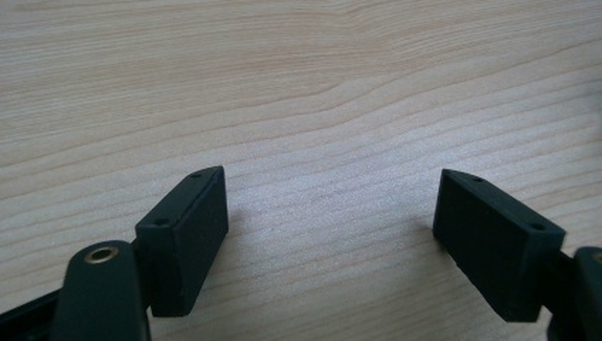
**What's the distance to pixel (x=217, y=93) from the camera position? In millimeters, please. Reply in plain English.**
Relative to the camera, pixel (x=217, y=93) sits at a depth of 136 millimetres.

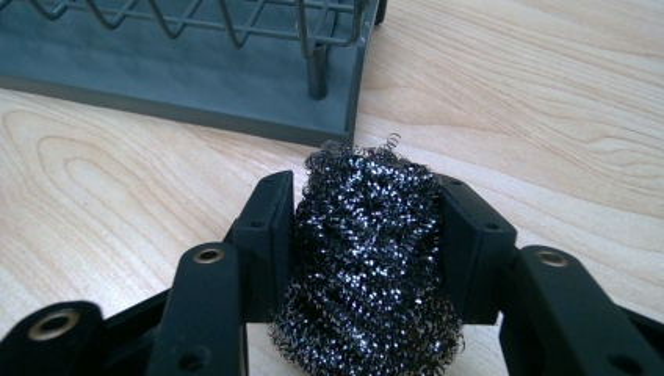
**What's the distance to pixel (x=614, y=122) from the camera position? In millimeters, please. Reply in plain English.**
Relative to the camera, pixel (x=614, y=122) sits at a depth of 164 millimetres.

